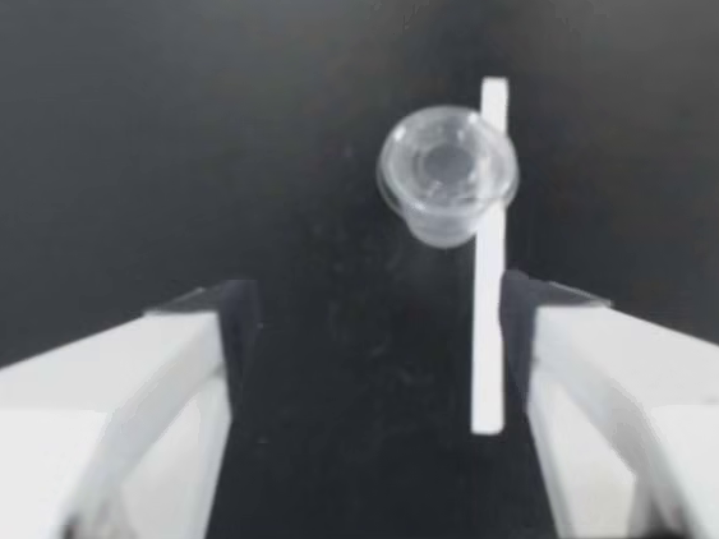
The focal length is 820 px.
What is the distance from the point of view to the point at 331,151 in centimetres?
29.6

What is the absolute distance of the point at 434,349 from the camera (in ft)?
0.85

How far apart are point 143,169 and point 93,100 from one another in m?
0.04

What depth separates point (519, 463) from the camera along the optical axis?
24.0 cm

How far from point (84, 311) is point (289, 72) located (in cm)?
11.8

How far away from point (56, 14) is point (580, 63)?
211mm

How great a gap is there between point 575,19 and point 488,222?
0.332 feet

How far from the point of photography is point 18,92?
0.32 metres

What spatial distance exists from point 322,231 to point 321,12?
0.10 metres

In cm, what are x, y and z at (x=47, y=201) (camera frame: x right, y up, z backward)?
(-11.0, 2.4, -29.1)

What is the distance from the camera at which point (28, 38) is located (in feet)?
1.08

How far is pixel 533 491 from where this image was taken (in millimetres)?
236

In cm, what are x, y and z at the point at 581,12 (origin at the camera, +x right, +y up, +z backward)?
(8.9, 10.3, -32.0)

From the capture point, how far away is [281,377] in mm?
257

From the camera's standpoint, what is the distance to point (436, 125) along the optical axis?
262 millimetres

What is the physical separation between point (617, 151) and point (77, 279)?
0.631 ft

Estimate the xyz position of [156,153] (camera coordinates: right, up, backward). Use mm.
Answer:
(-74, 42, -299)

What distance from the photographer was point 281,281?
0.27 m
